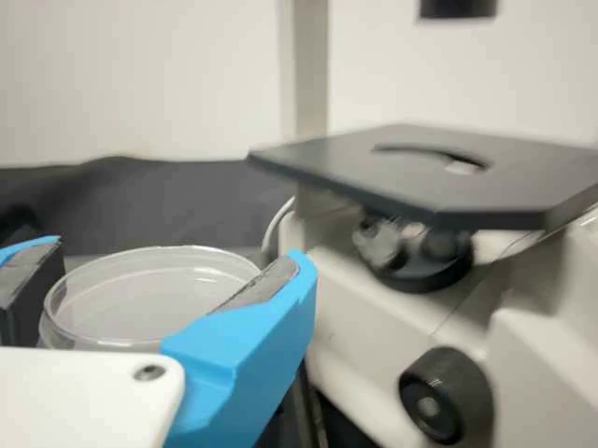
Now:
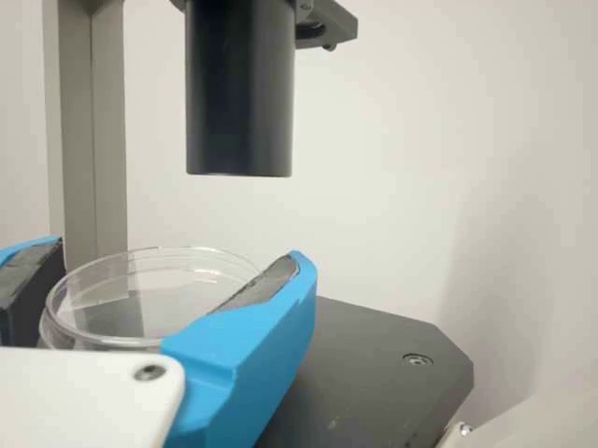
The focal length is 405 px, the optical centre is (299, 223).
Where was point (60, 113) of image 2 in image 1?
[292, 33]
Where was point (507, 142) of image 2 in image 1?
out of view
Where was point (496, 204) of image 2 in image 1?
out of view
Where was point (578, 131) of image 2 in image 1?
out of view
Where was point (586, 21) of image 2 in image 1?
out of view
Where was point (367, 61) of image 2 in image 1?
out of view
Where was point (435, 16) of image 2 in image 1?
out of view
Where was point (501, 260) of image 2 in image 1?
out of view
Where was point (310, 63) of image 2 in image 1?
out of view
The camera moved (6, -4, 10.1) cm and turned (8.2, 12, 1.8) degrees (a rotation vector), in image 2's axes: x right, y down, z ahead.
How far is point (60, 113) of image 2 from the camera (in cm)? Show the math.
Same point in image 1: (292, 33)
Lens distortion: small
With the camera's turn undone = (292, 33) rotated by (-8.2, -12, -1.8) degrees = (203, 97)
Parallax in x = 203 - 60 = 143 px
Pixels from centre = 203 - 299 = -96 px
Depth = (focal length · move right - pixels from centre · move ahead) / parallax = (405 · 6 - (-96) · 10.1) / 143 = (2430 - (-969.6)) / 143 = 3399.6 / 143 = 23.8 cm
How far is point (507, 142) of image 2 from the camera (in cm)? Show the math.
Same point in image 1: out of view, so can't triangulate
Estimated depth ≈ 32.9 cm
